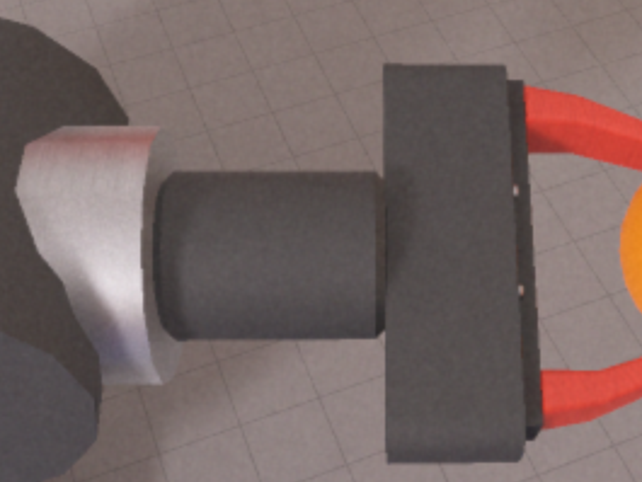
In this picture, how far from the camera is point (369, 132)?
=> 28.3 inches
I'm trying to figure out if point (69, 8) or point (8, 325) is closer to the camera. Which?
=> Point (8, 325)
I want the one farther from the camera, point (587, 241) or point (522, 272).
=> Point (587, 241)
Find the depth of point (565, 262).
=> 25.1 inches
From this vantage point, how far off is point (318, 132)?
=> 28.4 inches
